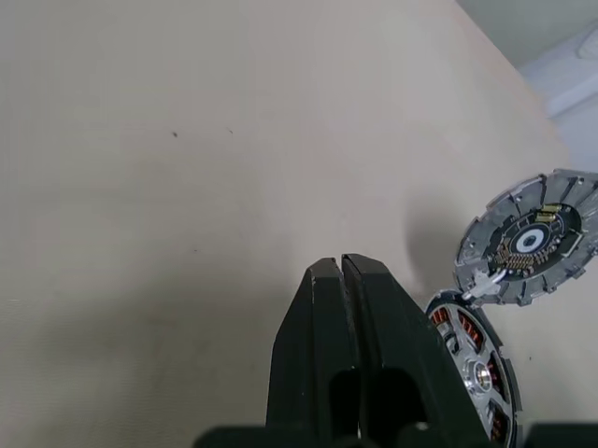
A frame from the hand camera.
Input: I need the actual distance from point (292, 253) to the short white lead at (481, 285), not the on-screen one. Tell me briefly.
Output: That's roughly 10.9 cm.
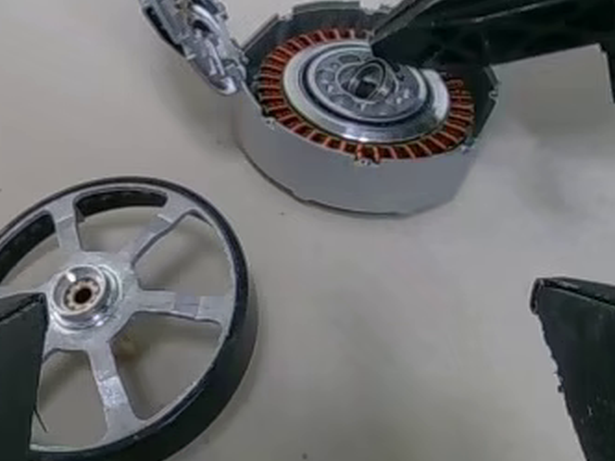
Input: I need the actual distance from the motor housing at (362, 106) to the spoked rotor at (102, 326), not the on-screen one. Tell me briefly.
Output: That's roughly 11.0 cm.
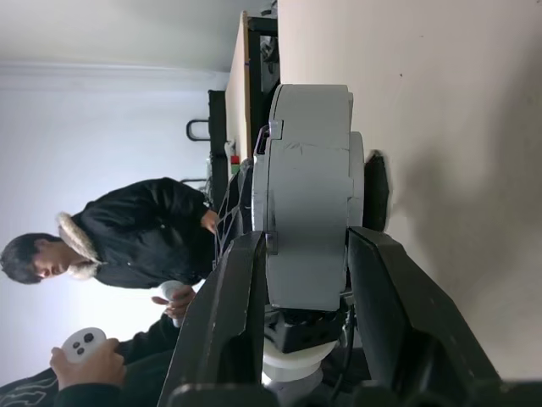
Input: I need the actual distance from point (402, 215) to the motor housing at (306, 195), not the on-screen one. Tell me briefly.
Output: That's roughly 18.1 cm.
